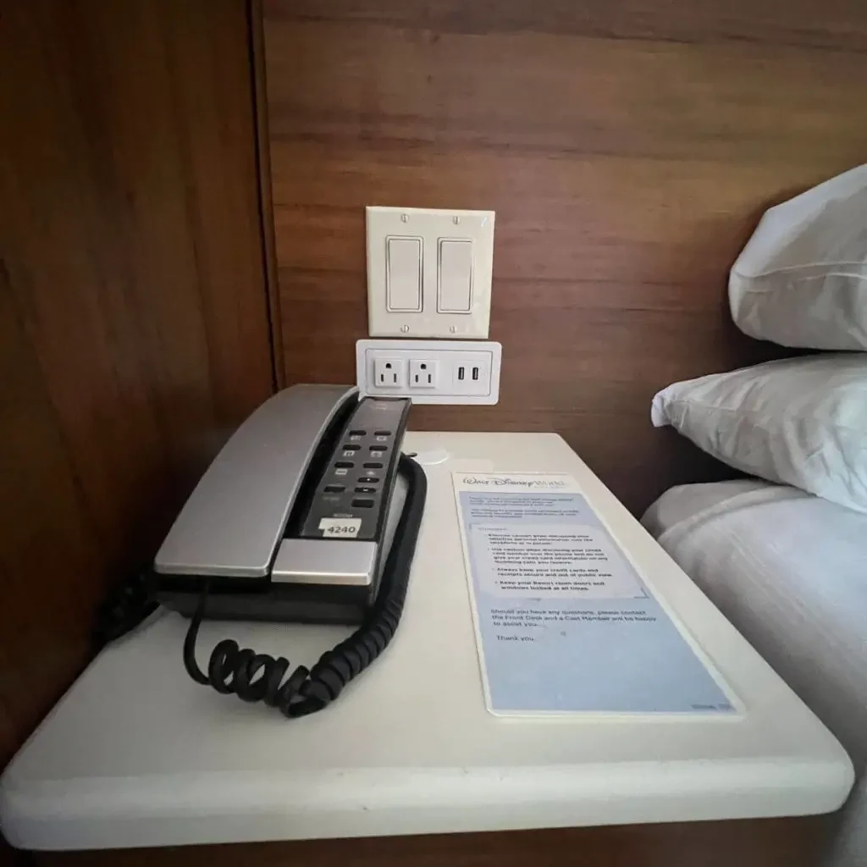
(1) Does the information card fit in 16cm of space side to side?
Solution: yep
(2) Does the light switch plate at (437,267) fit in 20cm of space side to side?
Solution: yep
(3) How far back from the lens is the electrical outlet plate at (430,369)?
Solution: 73.0cm
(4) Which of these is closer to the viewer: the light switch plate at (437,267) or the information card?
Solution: the information card
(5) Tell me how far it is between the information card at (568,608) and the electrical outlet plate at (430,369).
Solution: 31.7cm
